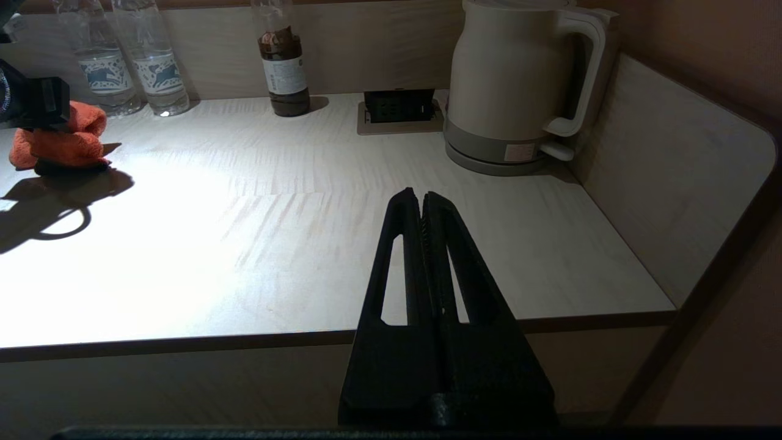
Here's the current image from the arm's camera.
The orange-red cloth seen at [71, 148] sits toward which compass direction, west or east, if this photo was taken with the camera level and looking south?
[1] east
[2] west
1
Would panning the wrist camera slightly right bring the orange-red cloth seen at [71, 148] nearer the image centre?
[1] no
[2] yes
1
